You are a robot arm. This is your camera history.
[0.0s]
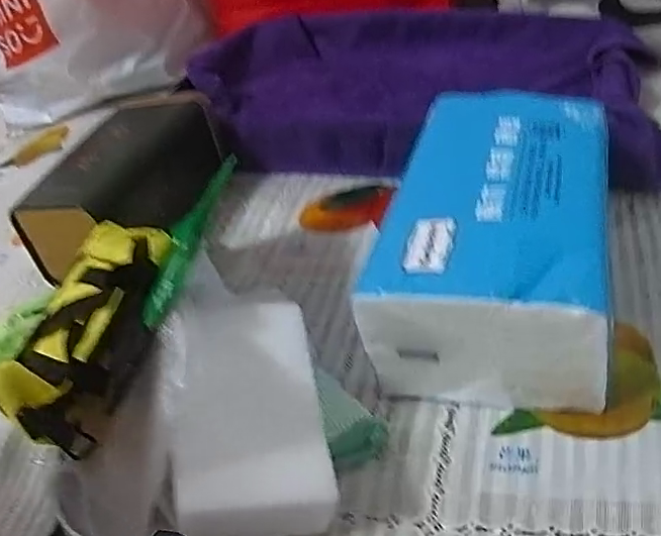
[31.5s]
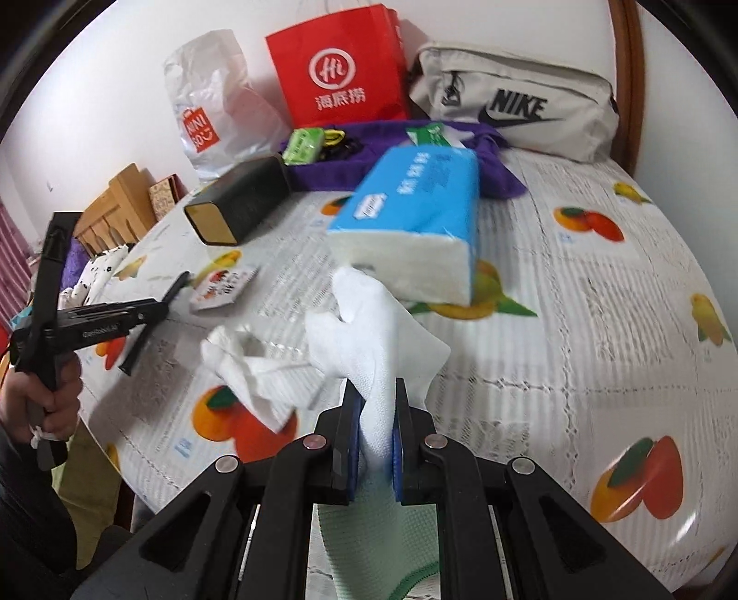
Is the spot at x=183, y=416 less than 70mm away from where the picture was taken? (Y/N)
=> N
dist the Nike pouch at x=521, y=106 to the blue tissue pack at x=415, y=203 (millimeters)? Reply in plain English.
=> Going straight from the Nike pouch at x=521, y=106 to the blue tissue pack at x=415, y=203 covers 348mm.
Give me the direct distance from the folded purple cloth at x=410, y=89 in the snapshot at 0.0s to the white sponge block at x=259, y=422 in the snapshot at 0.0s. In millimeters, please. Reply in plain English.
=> Going straight from the folded purple cloth at x=410, y=89 in the snapshot at 0.0s to the white sponge block at x=259, y=422 in the snapshot at 0.0s covers 319mm.
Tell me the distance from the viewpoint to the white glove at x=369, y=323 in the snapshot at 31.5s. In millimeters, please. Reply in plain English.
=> The z-distance from the camera to the white glove at x=369, y=323 in the snapshot at 31.5s is 122mm.
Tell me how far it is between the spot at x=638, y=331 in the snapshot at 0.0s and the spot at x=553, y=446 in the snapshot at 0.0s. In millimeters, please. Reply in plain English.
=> A straight line from the spot at x=638, y=331 in the snapshot at 0.0s to the spot at x=553, y=446 in the snapshot at 0.0s would be 71mm long.
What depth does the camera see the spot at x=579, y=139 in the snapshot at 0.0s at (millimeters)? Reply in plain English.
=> Along the camera's viewing axis, the spot at x=579, y=139 in the snapshot at 0.0s is 255mm out.
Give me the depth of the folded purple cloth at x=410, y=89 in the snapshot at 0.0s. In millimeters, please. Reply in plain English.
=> The folded purple cloth at x=410, y=89 in the snapshot at 0.0s is at a depth of 448mm.
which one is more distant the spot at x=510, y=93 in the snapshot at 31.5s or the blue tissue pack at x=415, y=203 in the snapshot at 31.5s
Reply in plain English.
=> Of the spot at x=510, y=93 in the snapshot at 31.5s and the blue tissue pack at x=415, y=203 in the snapshot at 31.5s, the more remote from the camera is the spot at x=510, y=93 in the snapshot at 31.5s.
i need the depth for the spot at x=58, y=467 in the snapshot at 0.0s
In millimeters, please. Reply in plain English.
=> In camera coordinates, the spot at x=58, y=467 in the snapshot at 0.0s has a depth of 252mm.
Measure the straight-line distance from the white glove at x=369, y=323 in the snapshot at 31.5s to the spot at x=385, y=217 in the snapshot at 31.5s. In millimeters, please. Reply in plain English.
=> Taking depth into account, the white glove at x=369, y=323 in the snapshot at 31.5s and the spot at x=385, y=217 in the snapshot at 31.5s are 74mm apart.
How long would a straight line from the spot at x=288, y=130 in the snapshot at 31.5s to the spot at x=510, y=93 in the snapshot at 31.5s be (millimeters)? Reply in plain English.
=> The segment joining the spot at x=288, y=130 in the snapshot at 31.5s and the spot at x=510, y=93 in the snapshot at 31.5s has a length of 437mm.
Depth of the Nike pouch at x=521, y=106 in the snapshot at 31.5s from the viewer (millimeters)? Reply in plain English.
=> The depth at the Nike pouch at x=521, y=106 in the snapshot at 31.5s is 304mm.
